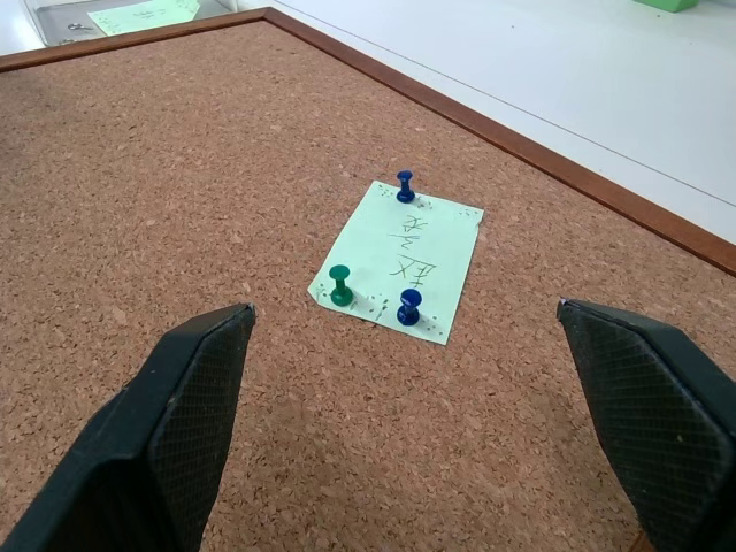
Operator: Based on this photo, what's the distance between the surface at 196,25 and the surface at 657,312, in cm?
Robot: 33.5
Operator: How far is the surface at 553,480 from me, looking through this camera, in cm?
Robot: 12.0
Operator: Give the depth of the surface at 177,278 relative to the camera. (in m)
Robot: 0.159
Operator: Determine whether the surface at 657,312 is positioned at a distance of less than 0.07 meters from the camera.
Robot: no
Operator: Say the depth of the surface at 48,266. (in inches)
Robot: 6.3
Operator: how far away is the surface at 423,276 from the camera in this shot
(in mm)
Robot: 166
